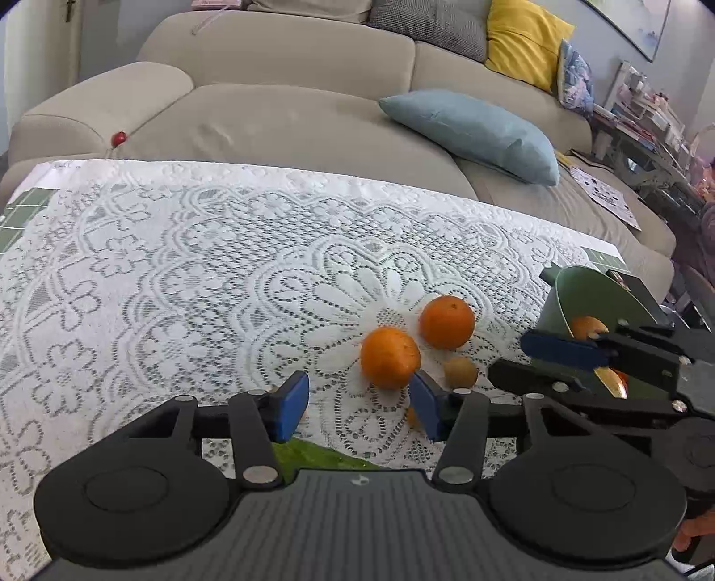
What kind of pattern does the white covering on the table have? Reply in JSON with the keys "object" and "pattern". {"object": "white table covering", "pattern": "floral lace"}
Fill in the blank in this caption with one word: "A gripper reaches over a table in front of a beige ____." Sofa
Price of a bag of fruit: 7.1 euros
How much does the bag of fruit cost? The bag of fruit costs 7.1 euros.
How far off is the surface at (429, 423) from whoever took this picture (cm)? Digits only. 11.2
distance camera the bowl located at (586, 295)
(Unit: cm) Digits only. 30.3
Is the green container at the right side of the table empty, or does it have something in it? It has something in it, including round orange-brown items.
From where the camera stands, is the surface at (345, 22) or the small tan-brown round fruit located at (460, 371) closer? small tan-brown round fruit located at (460, 371)
